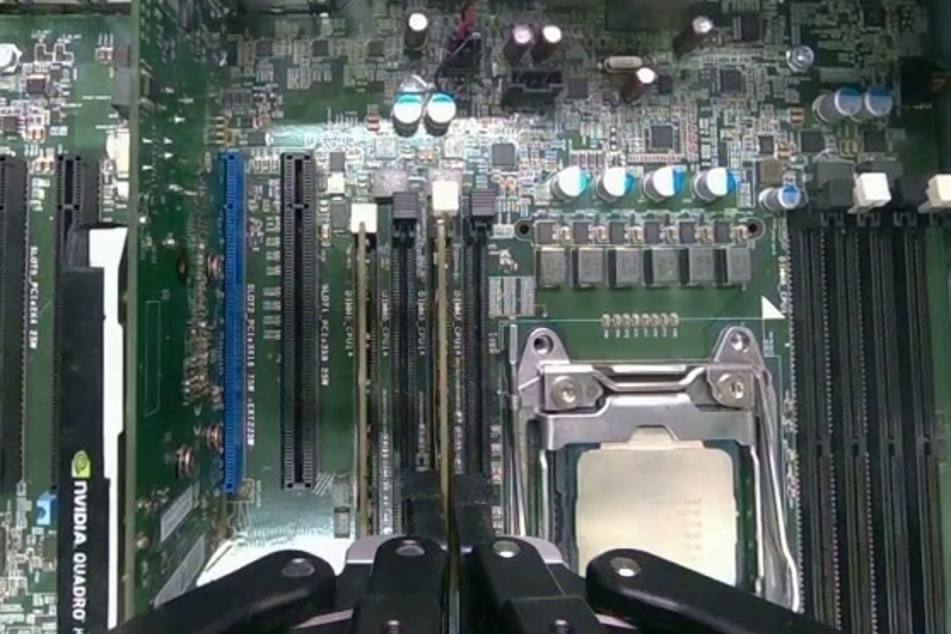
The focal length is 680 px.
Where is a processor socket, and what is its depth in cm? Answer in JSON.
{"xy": [653, 474], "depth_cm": 18.2}
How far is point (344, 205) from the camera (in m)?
0.190
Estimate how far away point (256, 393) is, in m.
0.188
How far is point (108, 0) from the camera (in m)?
0.187
